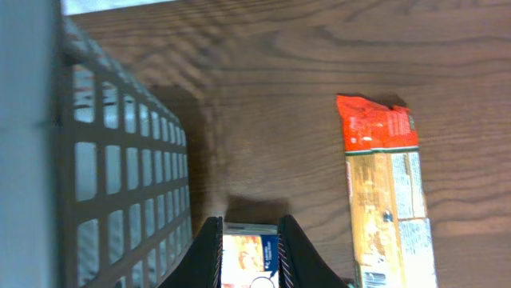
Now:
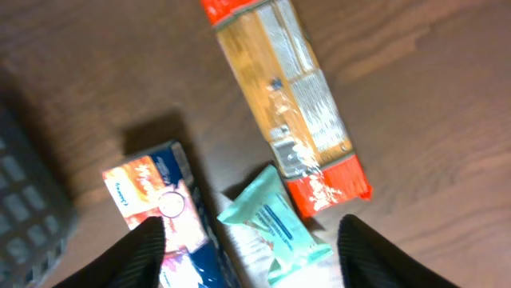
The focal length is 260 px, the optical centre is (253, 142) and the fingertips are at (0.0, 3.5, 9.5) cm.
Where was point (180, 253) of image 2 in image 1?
out of view
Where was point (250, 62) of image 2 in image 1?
[370, 191]
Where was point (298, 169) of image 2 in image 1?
out of view
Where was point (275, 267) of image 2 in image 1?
out of view
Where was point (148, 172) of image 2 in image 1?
[255, 251]
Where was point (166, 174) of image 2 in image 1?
[269, 260]
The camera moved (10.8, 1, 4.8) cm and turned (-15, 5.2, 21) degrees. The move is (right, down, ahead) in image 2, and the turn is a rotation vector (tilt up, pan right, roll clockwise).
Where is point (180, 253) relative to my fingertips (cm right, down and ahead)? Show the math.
In image 1: out of view, so can't triangulate
Depth ≈ 27.0 cm
Right of the camera = (x − centre x) × depth / focal length = (180 − 253) × 27.0 / 260 = -7.6 cm
Down from the camera = (y − centre y) × depth / focal length = (253 − 142) × 27.0 / 260 = 11.5 cm
Offset = (right, down, depth) − fingertips = (-7.6, 11.5, 27.0) − (0.0, 3.5, 9.5) = (-7.6, 8.0, 17.5) cm
Would the fingertips close on that exact spot? no
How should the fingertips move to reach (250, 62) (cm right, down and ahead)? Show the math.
In image 1: (370, 191)
Lens distortion: small
Corrected for the turn = (370, 191) rotated by (15, -5.2, -21) degrees = (341, 84)
Disparity in x = 341 − 250 = 91 px
Pixels from centre = 341 − 253 = 88 px
Depth = (focal length × move right − pixels from centre × move ahead) / disparity = (260 × 10.8 − 88 × 4.8) / 91 = (2808 − 422.4) / 91 = 2385.6 / 91 = 26.2 cm
Right of the camera = (x − centre x) × depth / focal length = (250 − 253) × 26.2 / 260 = -0.3 cm
Down from the camera = (y − centre y) × depth / focal length = (62 − 142) × 26.2 / 260 = -8.1 cm
Offset = (right, down, depth) − fingertips = (-0.3, -8.1, 26.2) − (0.0, 3.5, 9.5) = (-0.3, -11.6, 16.7) cm
Would the fingertips close on that exact spot? no
